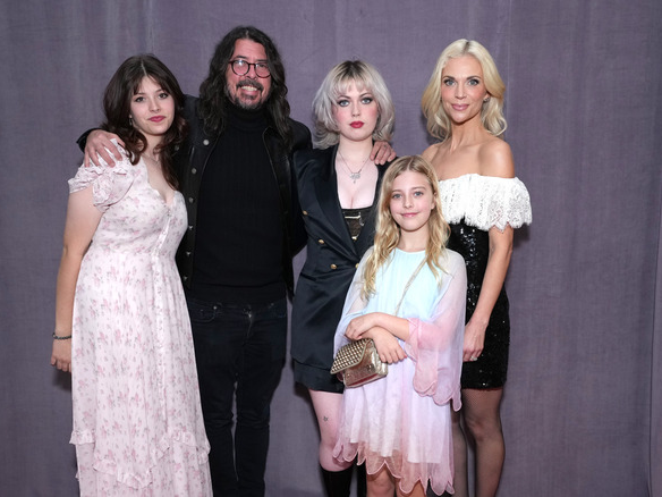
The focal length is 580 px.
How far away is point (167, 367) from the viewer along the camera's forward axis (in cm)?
206

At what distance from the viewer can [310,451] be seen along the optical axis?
3.02 m

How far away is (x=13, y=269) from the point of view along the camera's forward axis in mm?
3032

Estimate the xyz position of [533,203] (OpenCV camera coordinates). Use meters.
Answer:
(0.95, -0.21, 2.75)

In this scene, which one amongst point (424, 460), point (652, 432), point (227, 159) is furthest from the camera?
point (652, 432)

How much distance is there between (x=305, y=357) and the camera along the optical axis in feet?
7.33

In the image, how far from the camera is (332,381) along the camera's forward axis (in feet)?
7.31

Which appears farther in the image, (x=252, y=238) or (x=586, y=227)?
(x=586, y=227)

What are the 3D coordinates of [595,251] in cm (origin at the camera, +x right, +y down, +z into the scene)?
(126, 1, 277)

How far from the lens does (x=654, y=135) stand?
2.70 meters

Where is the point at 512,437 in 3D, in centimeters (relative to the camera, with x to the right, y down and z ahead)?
(90, 93, 287)

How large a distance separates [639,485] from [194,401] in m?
2.21

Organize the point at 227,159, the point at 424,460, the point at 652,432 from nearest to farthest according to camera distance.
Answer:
the point at 424,460
the point at 227,159
the point at 652,432

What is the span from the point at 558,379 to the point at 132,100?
2289 mm

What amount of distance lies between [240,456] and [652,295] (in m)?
2.05

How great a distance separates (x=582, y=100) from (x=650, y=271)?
874mm

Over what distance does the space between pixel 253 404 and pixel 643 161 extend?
209cm

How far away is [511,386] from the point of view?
9.38 feet

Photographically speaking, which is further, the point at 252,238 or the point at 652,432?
the point at 652,432

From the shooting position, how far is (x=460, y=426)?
245 centimetres

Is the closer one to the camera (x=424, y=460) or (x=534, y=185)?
(x=424, y=460)

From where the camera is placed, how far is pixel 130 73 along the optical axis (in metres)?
2.05

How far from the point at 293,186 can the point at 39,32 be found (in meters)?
1.64
